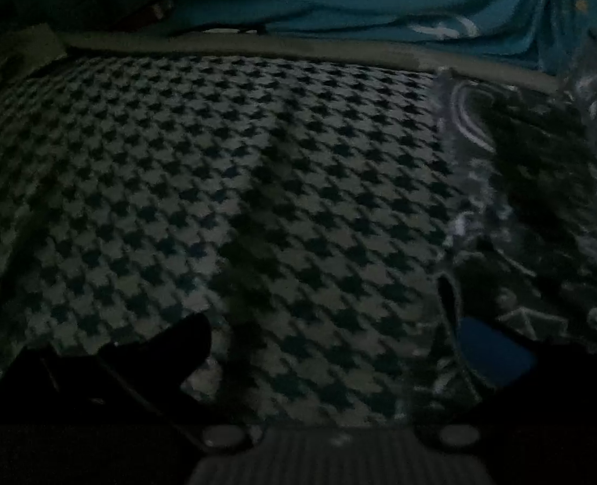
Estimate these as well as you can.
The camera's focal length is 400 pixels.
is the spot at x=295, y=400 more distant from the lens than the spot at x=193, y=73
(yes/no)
No.
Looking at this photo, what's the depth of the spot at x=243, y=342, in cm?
Its depth is about 20.5 cm.
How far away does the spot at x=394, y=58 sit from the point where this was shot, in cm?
Maybe 37.6 cm.
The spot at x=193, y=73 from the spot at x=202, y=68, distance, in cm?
My estimate is 1.2 cm.
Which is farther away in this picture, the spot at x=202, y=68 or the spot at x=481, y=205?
The spot at x=202, y=68 sits farther back.
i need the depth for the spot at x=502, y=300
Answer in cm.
About 19.7 cm.
